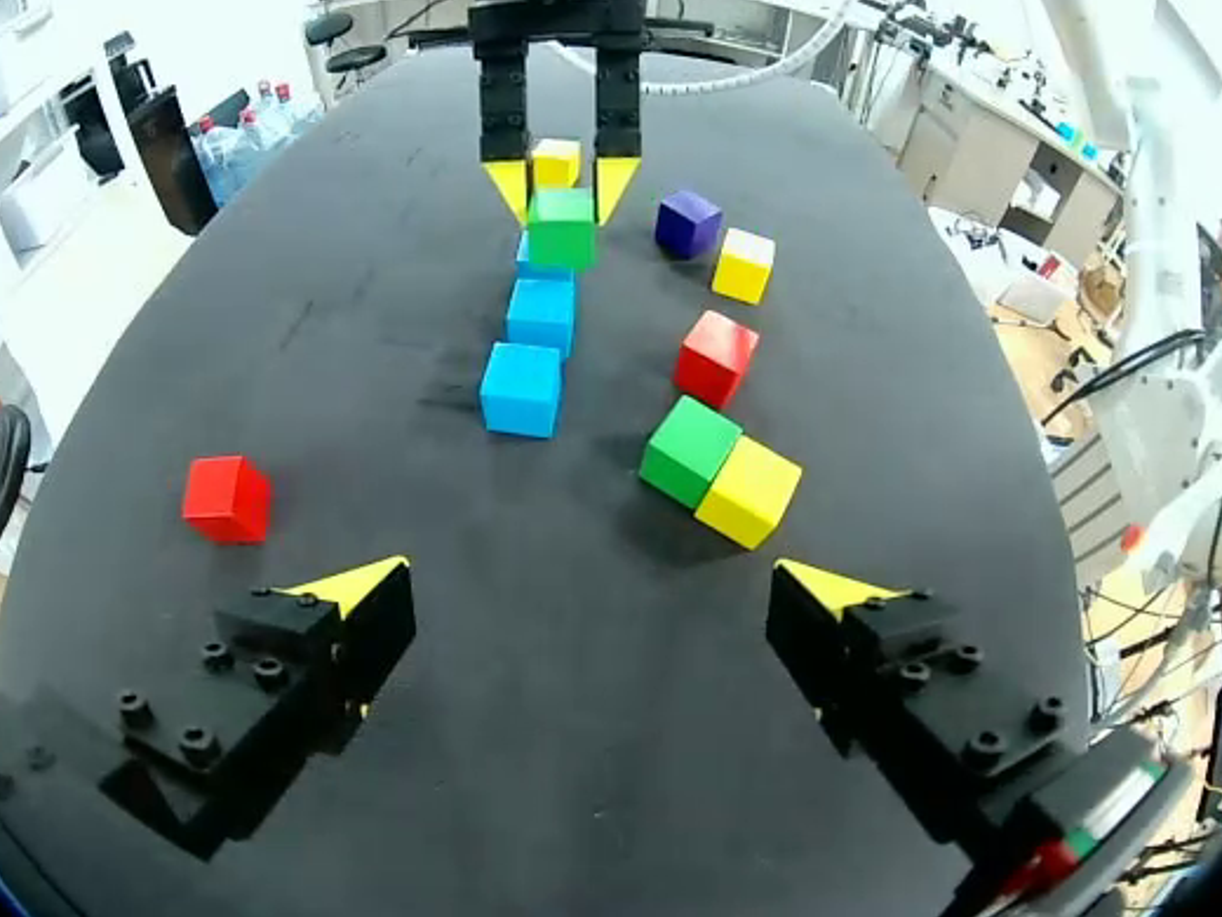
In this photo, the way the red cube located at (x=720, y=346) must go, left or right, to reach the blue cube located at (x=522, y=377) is left.
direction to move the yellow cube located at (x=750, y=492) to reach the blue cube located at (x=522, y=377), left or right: left
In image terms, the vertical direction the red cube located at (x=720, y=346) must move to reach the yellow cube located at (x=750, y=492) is down.
